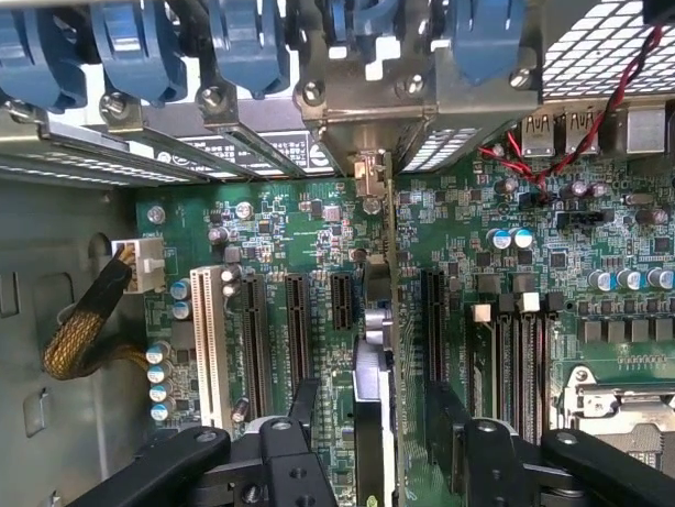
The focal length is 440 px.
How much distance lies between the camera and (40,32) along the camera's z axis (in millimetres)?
75

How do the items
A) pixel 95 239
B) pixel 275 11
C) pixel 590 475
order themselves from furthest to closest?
pixel 95 239, pixel 590 475, pixel 275 11

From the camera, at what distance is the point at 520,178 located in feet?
0.621

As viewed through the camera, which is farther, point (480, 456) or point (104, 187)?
point (104, 187)

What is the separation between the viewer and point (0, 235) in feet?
0.450

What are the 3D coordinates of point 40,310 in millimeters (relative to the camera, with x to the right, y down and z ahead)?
(-105, 20, 153)

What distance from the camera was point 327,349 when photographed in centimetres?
20.1

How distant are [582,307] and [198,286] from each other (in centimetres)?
17.1

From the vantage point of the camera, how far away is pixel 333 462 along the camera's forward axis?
0.675 ft

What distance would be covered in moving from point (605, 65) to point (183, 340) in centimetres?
19.1

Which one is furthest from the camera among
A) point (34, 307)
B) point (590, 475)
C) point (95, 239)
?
point (95, 239)

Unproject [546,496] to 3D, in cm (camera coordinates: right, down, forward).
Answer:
(4.9, 5.7, 10.0)

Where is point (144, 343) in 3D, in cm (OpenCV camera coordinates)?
(-9.1, 4.3, 20.5)

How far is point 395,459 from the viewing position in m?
0.136

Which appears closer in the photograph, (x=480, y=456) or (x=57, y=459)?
(x=480, y=456)

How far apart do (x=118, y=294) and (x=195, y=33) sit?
101 millimetres

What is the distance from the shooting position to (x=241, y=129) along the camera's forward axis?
96 mm

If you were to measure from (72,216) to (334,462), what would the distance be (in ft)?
0.518

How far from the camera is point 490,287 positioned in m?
0.191

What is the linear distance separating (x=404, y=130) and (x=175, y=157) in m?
0.085

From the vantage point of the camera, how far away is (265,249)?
200 millimetres

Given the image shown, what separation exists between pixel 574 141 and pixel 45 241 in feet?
0.677

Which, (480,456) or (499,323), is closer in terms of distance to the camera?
(480,456)
